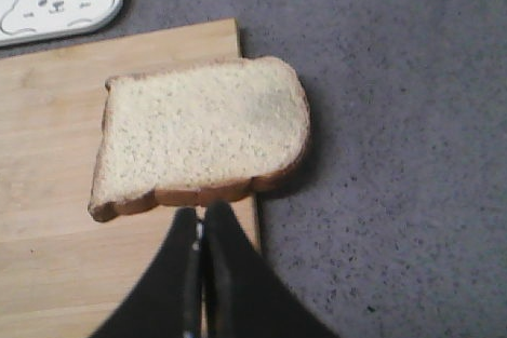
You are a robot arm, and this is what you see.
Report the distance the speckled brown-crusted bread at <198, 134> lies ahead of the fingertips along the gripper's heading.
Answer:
8.4 inches
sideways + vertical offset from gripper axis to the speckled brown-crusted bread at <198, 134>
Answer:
Left: 0.2 inches / down: 2.7 inches
